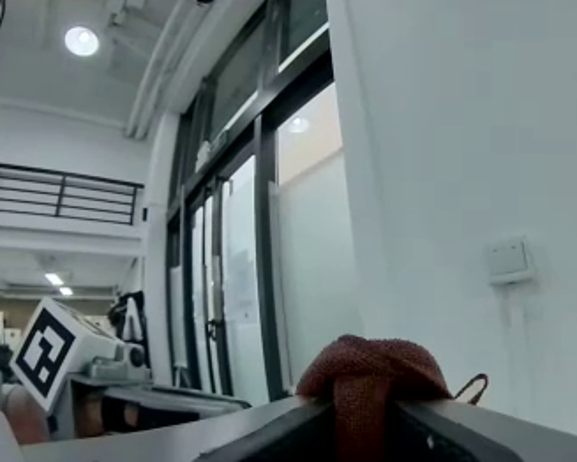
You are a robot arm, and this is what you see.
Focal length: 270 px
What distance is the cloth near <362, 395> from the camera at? 8.3 cm
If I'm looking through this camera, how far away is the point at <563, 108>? 32.1 cm
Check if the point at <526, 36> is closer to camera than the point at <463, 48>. yes
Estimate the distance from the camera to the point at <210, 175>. 261.8 cm
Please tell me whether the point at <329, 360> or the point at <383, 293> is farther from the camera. the point at <383, 293>
